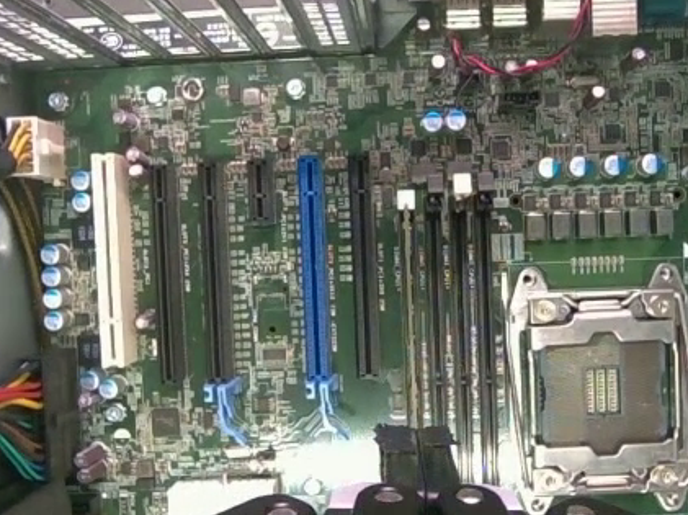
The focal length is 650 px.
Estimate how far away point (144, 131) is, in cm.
26.9
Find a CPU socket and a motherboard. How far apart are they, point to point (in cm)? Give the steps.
CPU socket: at (610, 419), depth ≈ 26.4 cm
Motherboard: at (304, 252), depth ≈ 25.9 cm
Offset in the image plane ≈ 14.3 cm
Depth offset = 26.4 - 25.9 = 0.5 cm
Distance = sqrt(offset in the image plane^2 + depth offset^2) = sqrt(14.3^2 + 0.5^2) = 14.3 cm
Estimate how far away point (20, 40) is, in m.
0.231
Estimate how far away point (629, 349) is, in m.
0.263
